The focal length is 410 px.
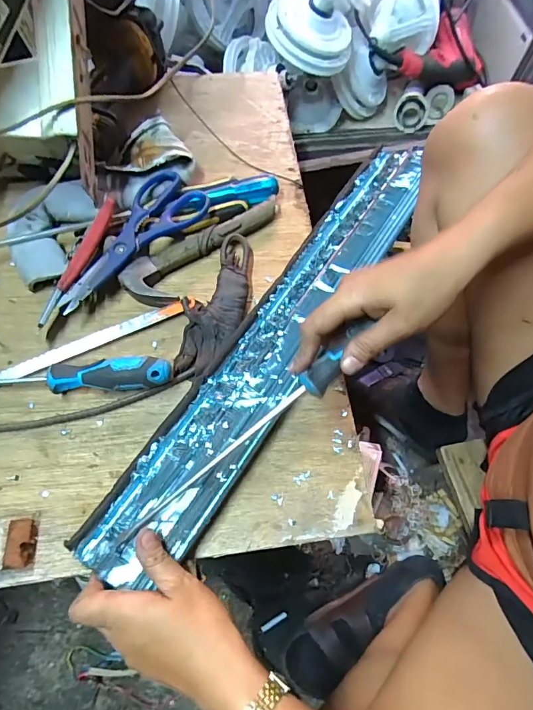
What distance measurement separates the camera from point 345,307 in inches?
11.83

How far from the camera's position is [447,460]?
55.8 centimetres

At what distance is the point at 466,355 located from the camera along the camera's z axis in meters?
0.517

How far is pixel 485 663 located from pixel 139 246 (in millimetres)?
499

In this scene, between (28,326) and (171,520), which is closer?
(171,520)

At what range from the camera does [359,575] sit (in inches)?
24.22

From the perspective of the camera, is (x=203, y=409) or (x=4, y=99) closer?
(x=203, y=409)

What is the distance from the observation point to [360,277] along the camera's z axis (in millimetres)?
305

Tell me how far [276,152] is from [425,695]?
0.604 metres

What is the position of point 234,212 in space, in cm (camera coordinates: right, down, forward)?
(-3.8, -16.9, 49.9)

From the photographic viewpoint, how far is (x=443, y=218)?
0.409 m

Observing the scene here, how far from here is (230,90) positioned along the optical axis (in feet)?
1.995

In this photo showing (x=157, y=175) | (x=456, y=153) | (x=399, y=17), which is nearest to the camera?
(x=456, y=153)

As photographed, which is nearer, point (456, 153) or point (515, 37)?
point (456, 153)

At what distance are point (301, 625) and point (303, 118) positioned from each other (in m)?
0.864

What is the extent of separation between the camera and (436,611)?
0.387 meters

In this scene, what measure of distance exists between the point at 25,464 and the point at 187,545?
0.172 metres

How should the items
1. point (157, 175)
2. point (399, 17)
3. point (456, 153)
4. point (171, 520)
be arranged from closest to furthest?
point (171, 520)
point (456, 153)
point (157, 175)
point (399, 17)

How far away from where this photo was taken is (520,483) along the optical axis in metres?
0.350

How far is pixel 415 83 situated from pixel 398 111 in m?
0.087

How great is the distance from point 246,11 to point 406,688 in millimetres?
935

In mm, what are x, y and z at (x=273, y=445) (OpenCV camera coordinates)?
(7, 87, 392)

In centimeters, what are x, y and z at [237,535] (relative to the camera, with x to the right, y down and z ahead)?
(-2.6, 15.8, 35.5)
